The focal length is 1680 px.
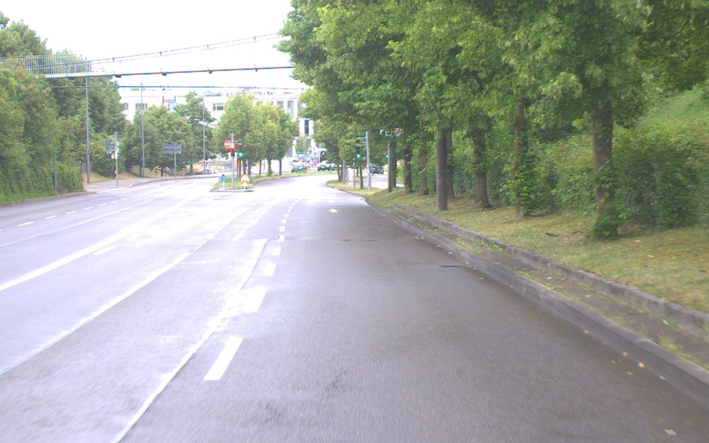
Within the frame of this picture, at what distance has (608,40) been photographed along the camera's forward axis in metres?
21.8

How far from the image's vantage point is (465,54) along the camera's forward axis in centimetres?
3991

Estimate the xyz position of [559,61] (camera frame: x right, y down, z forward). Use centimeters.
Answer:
(262, -203, 2145)

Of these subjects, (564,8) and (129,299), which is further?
(564,8)

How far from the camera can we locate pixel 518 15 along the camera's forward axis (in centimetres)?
2517

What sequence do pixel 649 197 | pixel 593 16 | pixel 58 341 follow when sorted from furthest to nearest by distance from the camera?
pixel 649 197, pixel 593 16, pixel 58 341

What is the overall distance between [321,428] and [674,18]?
46.4 ft

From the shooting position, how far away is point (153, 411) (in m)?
10.7

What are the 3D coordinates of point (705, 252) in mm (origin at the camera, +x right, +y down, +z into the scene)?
(4060, 357, 19383)

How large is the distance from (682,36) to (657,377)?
13576mm

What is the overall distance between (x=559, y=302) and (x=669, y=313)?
12.6 ft

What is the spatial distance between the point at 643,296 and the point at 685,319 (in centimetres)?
214

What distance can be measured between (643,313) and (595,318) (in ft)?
1.50

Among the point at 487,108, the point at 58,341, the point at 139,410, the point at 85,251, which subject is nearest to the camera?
the point at 139,410

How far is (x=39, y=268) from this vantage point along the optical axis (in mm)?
25317

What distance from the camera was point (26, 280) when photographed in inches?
899

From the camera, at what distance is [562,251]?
23.3m

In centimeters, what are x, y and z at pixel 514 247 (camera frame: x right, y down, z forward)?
(260, 42, 2727)

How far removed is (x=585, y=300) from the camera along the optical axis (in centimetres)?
1764

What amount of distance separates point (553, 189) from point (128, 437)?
25085 millimetres

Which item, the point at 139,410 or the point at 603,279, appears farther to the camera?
the point at 603,279

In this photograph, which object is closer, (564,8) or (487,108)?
(564,8)

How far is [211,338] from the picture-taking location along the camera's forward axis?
50.1ft
